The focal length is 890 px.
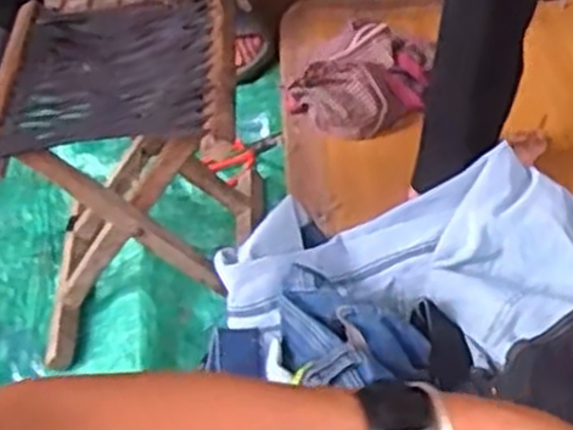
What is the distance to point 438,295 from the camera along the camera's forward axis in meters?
0.918

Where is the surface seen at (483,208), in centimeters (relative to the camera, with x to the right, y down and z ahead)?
(20.7, -0.6, 91.5)

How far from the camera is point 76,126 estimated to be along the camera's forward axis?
0.923 m

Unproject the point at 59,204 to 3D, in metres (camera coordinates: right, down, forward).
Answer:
(-0.317, -0.014, 1.284)

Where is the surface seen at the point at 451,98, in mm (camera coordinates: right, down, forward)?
(200, -140, 1063)

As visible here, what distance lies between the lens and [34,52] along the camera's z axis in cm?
100.0

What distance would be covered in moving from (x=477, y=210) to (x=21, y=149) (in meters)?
0.460

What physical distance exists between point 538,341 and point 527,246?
0.414 feet

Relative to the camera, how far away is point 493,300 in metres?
0.861

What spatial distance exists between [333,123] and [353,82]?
6.6 cm

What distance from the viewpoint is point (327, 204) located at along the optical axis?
1208mm

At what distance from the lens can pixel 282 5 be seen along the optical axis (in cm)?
159.8

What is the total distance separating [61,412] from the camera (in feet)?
1.234

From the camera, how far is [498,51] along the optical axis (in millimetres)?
1020

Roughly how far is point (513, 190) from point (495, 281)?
0.099m

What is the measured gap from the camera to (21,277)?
115.9cm
